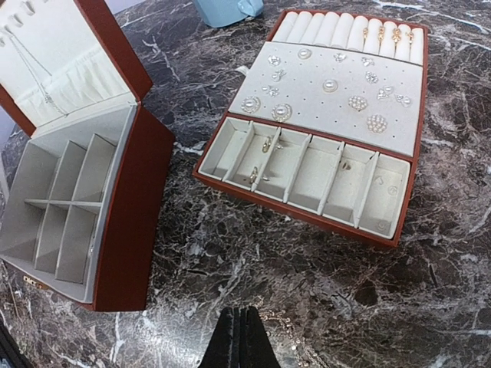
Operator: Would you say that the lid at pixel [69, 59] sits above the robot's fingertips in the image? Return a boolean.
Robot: True.
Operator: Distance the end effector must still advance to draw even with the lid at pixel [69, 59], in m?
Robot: Something like 0.167 metres.
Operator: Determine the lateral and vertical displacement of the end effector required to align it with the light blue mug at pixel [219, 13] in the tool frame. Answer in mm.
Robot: Shift 26 millimetres left and 161 millimetres up.
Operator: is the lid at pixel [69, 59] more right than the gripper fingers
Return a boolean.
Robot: false
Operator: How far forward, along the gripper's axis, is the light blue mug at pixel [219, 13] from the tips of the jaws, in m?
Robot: 0.290 metres along the approach axis.
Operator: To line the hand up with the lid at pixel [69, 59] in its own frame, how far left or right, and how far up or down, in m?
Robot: The gripper should go 0.163 metres left and 0.111 metres up.
